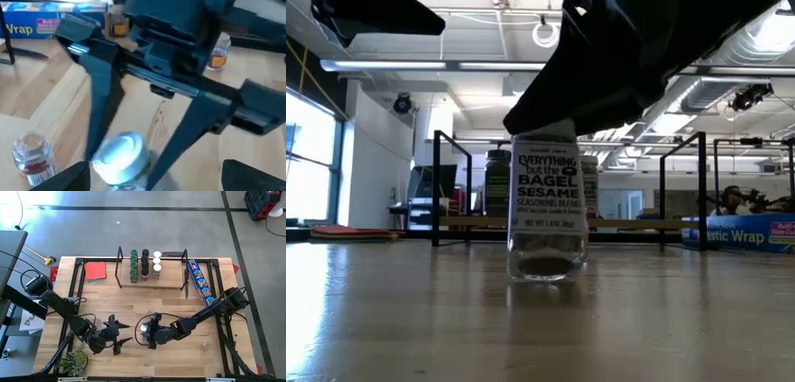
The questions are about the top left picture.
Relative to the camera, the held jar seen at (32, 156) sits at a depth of 27 centimetres.
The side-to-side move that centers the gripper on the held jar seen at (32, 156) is 11 centimetres left.
